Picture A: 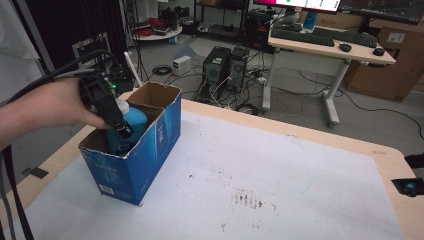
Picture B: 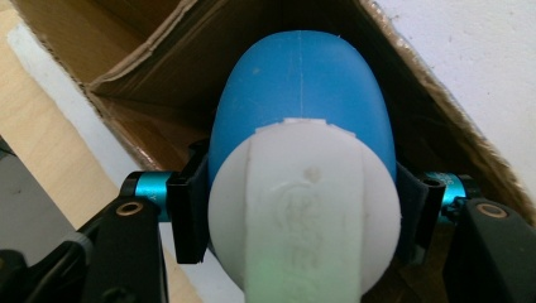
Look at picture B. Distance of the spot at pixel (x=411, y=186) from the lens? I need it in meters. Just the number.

0.080

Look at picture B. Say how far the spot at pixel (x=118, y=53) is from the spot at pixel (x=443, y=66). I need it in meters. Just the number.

0.254

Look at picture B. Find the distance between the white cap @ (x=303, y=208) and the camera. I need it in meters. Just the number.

0.056

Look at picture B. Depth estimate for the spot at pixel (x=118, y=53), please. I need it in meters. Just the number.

0.146

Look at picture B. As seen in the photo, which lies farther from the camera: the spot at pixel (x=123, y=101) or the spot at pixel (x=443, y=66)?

spot at pixel (x=443, y=66)

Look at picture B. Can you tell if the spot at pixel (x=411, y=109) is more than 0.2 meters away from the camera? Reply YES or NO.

NO

